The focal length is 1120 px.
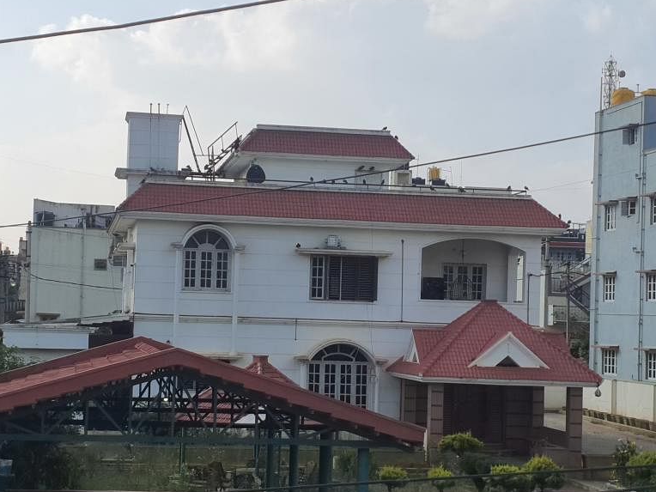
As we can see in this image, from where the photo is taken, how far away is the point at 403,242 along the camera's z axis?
1272 inches

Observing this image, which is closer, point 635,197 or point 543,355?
point 543,355

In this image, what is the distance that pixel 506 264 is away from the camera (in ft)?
109

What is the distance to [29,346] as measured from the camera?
1346 inches

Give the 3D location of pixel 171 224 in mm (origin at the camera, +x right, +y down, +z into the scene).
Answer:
(-4363, -597, 31291)

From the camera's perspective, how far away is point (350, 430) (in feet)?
49.2

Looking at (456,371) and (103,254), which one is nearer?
(456,371)

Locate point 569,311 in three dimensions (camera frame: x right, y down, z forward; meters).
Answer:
(12.74, 3.44, 59.34)

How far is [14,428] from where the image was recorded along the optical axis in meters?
14.8

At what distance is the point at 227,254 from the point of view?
31.8 meters

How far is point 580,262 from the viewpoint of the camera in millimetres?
72607

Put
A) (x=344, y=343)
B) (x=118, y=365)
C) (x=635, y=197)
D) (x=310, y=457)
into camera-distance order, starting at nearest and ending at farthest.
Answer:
(x=118, y=365), (x=310, y=457), (x=344, y=343), (x=635, y=197)

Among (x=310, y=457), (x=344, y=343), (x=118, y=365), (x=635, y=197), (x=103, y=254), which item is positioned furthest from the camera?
(x=103, y=254)

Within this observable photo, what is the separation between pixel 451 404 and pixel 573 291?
1145 inches

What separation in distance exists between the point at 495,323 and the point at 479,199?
4014mm

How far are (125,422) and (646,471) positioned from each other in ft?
45.8

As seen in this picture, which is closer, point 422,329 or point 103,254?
point 422,329

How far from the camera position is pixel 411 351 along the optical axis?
103 feet

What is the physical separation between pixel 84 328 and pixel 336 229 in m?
9.35

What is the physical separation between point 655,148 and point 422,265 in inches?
530

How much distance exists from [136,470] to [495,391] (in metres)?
10.6

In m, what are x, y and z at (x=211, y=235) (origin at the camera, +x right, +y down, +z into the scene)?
(-3.28, -0.29, 31.73)

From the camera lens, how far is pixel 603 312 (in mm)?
44958
